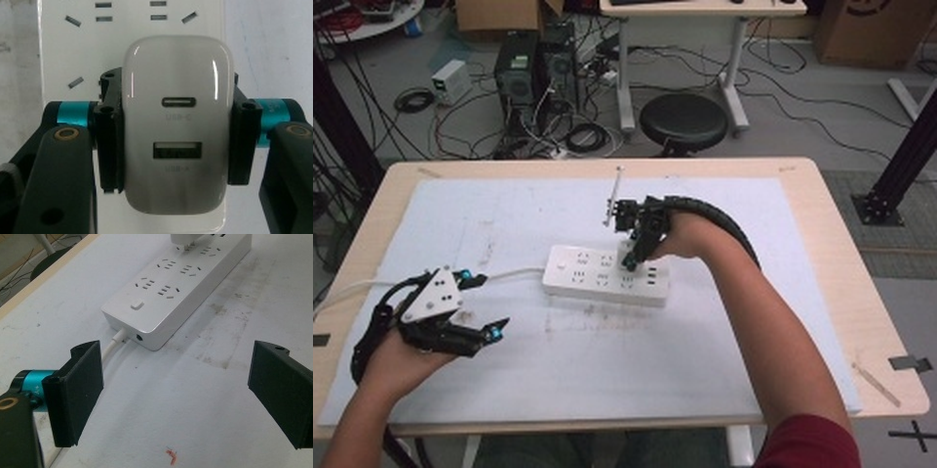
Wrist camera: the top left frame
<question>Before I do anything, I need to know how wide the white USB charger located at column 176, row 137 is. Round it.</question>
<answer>3 cm</answer>
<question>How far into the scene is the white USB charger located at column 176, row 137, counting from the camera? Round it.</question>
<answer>9 cm</answer>
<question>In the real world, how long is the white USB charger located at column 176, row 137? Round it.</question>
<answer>6 cm</answer>
